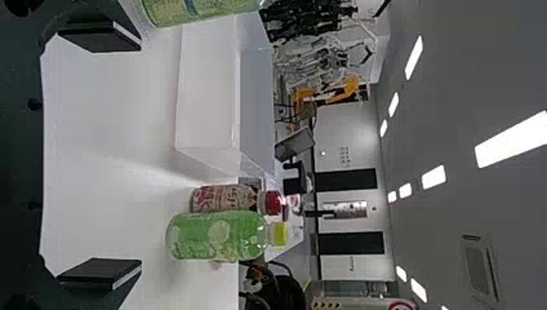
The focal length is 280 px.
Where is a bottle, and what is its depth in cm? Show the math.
Pixel: (228, 235)
Endpoints: (167, 236), (287, 236)
Span in the image = 287 - 167 = 120 px
True span: about 15.7 cm
Distance = focal length * true span / span in the image = 280 * 15.7 / 120 = 36.6 cm
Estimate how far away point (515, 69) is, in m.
2.658
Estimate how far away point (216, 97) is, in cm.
39.7
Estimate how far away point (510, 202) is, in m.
2.809
